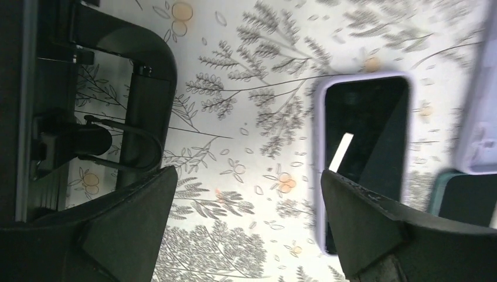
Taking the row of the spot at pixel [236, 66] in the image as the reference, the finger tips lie below it.
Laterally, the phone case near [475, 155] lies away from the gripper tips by 20cm to the right.
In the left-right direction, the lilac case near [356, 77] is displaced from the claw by 8cm to the right.
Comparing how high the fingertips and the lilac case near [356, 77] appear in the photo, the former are lower.
